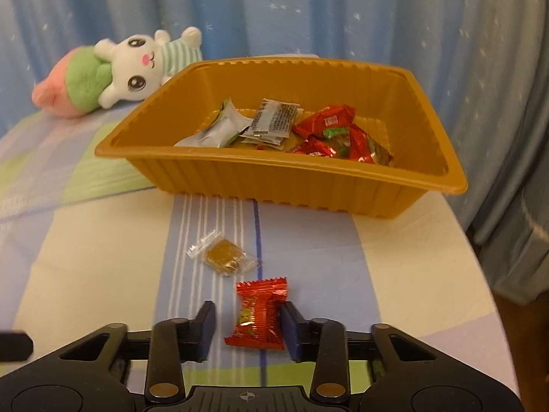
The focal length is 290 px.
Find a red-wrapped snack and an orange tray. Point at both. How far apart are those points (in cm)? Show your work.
Red-wrapped snack: at (258, 319), depth ≈ 15.5 cm
Orange tray: at (285, 189), depth ≈ 20.5 cm
Offset in the image plane ≈ 8.4 cm
Depth offset = 20.5 − 15.5 = 5.0 cm
Distance = √(offset in the image plane² + depth offset²) = √(8.4² + 5.0²) = 9.8 cm
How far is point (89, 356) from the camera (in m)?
0.072
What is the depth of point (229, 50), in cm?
59.5
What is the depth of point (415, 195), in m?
0.169
